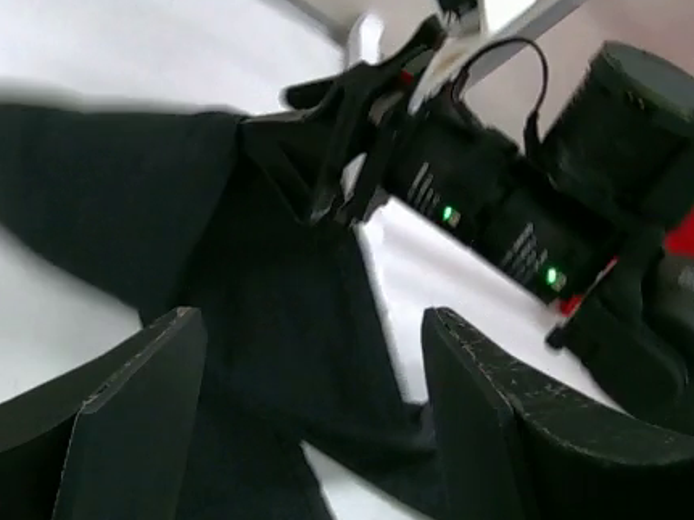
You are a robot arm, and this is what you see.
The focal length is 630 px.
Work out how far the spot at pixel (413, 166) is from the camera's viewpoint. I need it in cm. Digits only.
30.0
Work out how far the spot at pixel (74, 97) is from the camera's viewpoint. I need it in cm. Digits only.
46.8
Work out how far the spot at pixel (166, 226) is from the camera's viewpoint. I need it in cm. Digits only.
39.4
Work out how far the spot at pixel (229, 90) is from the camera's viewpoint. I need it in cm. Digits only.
56.6
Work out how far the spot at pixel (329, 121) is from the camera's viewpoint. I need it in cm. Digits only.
30.3
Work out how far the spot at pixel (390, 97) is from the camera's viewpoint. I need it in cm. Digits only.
27.8
